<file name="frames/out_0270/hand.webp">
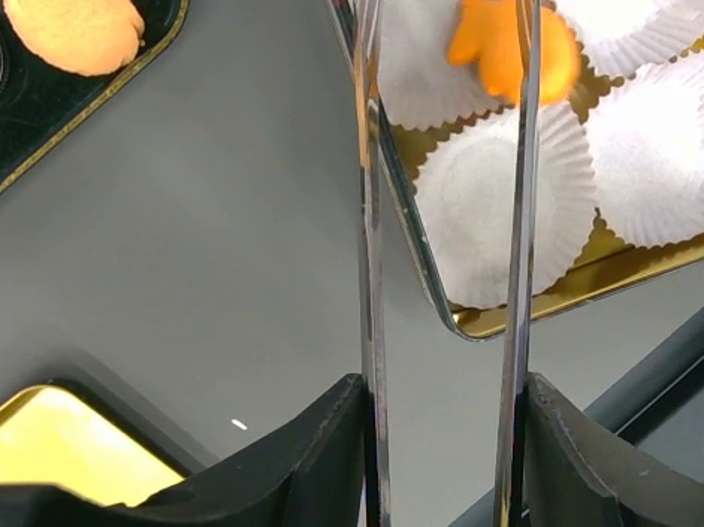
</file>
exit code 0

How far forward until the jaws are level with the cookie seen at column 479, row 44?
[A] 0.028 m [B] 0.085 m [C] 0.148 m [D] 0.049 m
[C]

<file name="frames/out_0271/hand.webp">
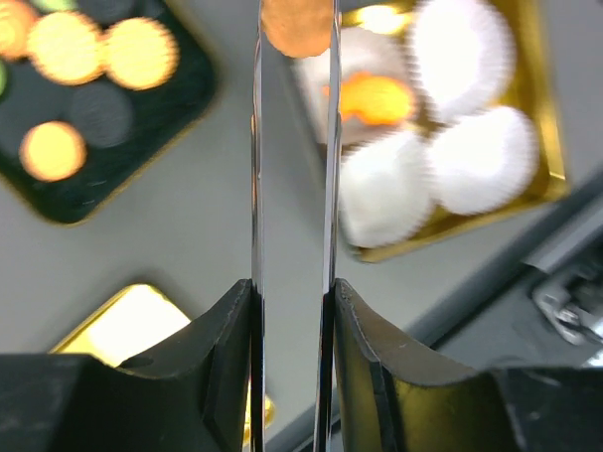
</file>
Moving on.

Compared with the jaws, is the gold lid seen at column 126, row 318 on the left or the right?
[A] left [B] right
[A]

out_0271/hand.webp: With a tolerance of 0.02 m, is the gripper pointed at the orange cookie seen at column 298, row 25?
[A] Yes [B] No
[B]

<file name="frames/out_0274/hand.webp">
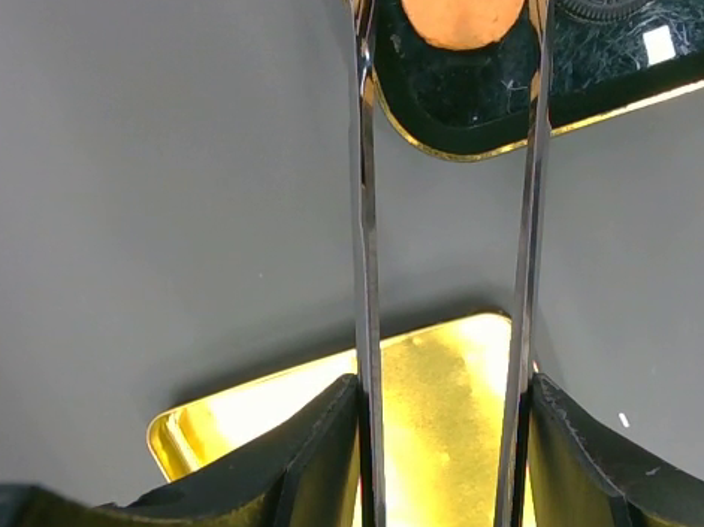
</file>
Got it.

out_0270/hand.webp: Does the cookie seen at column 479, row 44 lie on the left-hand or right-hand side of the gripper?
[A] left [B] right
[B]

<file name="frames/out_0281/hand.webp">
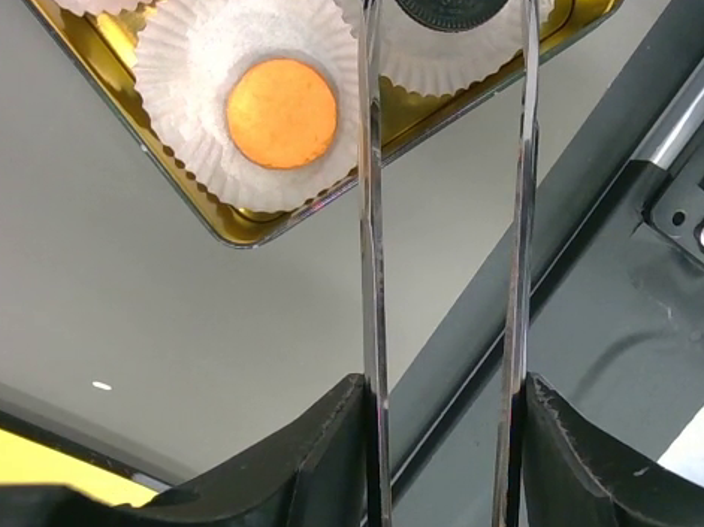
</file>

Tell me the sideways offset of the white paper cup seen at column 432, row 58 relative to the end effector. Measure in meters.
Left 0.005 m.

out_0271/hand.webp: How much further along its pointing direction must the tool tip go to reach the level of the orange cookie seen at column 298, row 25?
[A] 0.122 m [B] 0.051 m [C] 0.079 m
[A]

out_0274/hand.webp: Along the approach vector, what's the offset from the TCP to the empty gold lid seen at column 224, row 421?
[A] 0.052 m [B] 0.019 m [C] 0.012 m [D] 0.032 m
[A]

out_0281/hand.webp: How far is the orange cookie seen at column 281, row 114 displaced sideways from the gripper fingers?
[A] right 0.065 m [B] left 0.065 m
[B]

